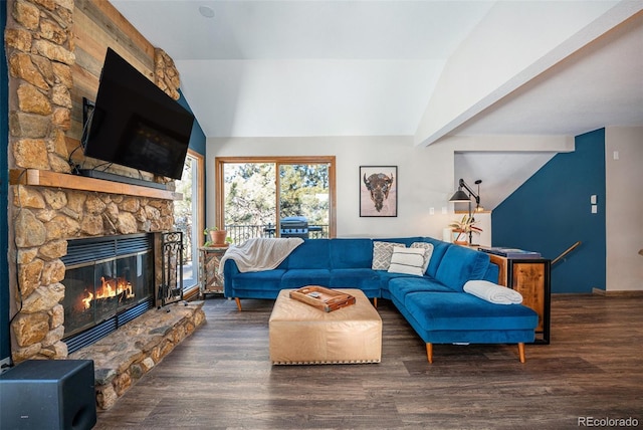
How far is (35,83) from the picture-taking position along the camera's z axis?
5.36 feet

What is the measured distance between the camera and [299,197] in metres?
4.50

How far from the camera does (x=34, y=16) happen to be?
163cm

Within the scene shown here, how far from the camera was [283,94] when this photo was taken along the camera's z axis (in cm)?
382

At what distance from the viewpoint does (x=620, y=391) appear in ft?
6.04

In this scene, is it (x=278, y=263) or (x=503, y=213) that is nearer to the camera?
(x=278, y=263)

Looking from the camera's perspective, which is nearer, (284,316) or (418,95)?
(284,316)

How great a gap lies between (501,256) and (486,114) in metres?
1.94

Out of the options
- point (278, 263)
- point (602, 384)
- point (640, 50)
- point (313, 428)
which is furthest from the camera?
point (278, 263)

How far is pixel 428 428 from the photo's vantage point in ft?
4.99

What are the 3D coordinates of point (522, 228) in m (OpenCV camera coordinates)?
(3.84, 0.26, 5.21)

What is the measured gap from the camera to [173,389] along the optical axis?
1.87 m

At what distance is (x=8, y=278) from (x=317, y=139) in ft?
12.2

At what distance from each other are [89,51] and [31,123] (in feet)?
2.81

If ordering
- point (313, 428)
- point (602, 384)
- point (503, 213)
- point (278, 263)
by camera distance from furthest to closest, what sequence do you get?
1. point (503, 213)
2. point (278, 263)
3. point (602, 384)
4. point (313, 428)

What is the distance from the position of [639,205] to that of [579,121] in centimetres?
166

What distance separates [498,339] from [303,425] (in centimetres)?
166

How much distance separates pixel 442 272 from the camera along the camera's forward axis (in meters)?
3.03

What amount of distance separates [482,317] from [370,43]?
2.89 metres

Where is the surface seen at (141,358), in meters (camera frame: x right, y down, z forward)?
(-1.31, 1.04, 1.98)

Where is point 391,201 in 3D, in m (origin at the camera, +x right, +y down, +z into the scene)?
(1.12, -0.22, 4.41)

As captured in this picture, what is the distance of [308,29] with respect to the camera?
2.71 meters
